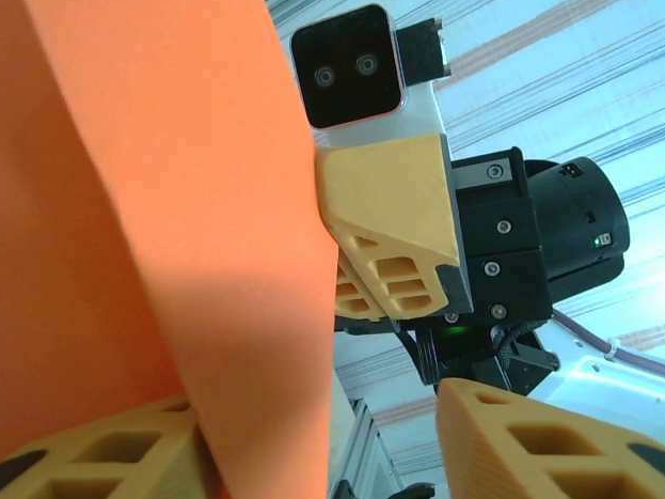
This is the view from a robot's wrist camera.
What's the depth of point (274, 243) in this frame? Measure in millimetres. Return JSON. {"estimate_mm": 80}
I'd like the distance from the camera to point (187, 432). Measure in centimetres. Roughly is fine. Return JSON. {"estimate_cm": 7}
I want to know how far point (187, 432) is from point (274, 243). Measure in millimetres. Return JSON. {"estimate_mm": 36}
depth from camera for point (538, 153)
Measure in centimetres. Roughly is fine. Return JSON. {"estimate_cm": 64}
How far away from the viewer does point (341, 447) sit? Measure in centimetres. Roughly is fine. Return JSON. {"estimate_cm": 64}
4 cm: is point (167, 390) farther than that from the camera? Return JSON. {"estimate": true}
